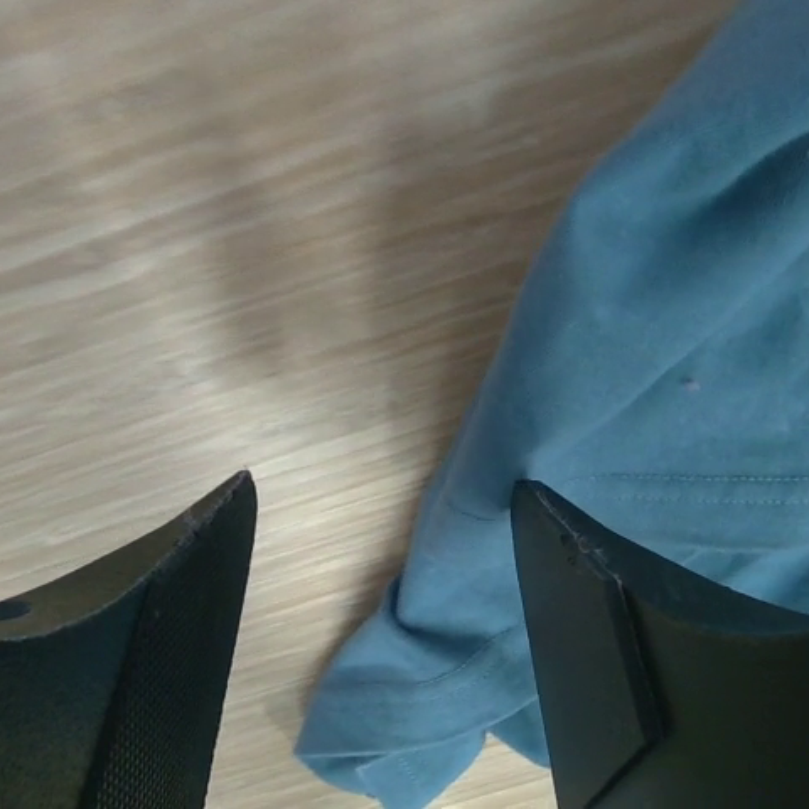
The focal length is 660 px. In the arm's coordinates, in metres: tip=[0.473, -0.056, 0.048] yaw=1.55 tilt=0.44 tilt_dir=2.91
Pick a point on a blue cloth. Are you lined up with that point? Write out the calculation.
Blue cloth: pixel (713, 371)
Spot straight below the gripper: (376, 417)
Error right in the picture ~ 0.077 m
Error up in the picture ~ 0.023 m
Picture right, in the arm's axes = (cos(yaw), sin(yaw)) = (cos(1.55), sin(1.55)) = (0.021, 1.000)
Picture up, in the arm's axes = (-sin(yaw), cos(yaw)) = (-1.000, 0.021)
Move = error right * picture right + error up * picture up = 0.077 * (0.021, 1.000) + 0.023 * (-1.000, 0.021) = (-0.021, 0.077) m
New position = tip + move = (0.473, -0.056) + (-0.021, 0.077) = (0.452, 0.021) m
Distance to move = sqrt((-0.021)**2 + 0.077**2) = 0.080 m
Lined up (within 0.02 m)? 0.080 >= 0.02, so no
